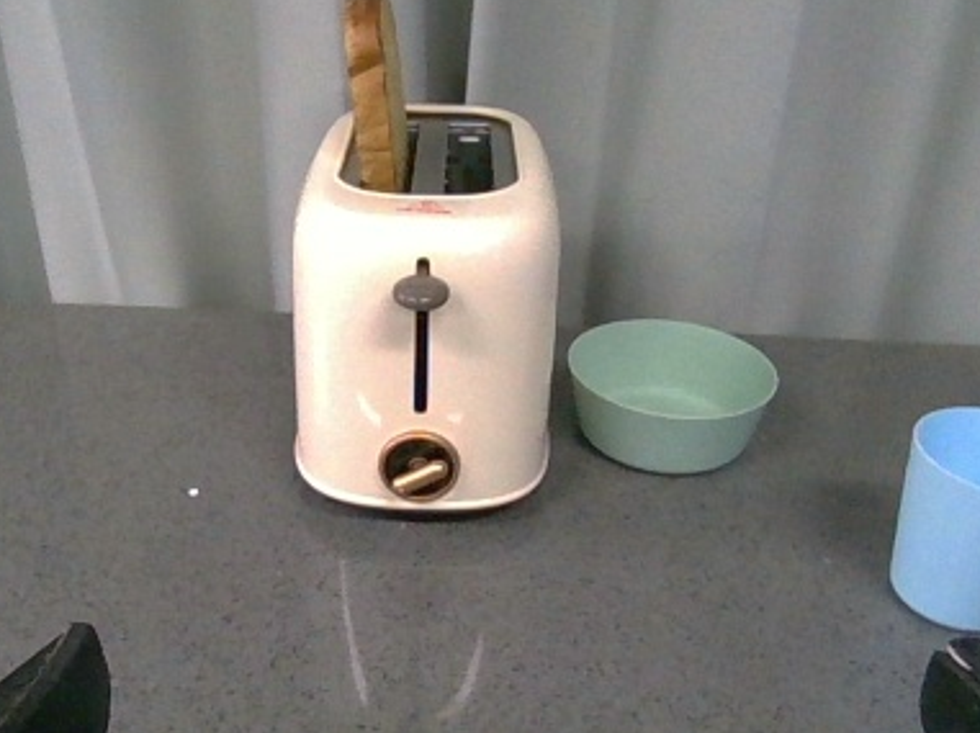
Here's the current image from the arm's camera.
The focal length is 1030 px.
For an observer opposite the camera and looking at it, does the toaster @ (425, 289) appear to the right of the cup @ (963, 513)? yes
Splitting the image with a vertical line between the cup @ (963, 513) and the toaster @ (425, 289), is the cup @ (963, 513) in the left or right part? right
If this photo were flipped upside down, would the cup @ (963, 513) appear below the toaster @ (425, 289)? no
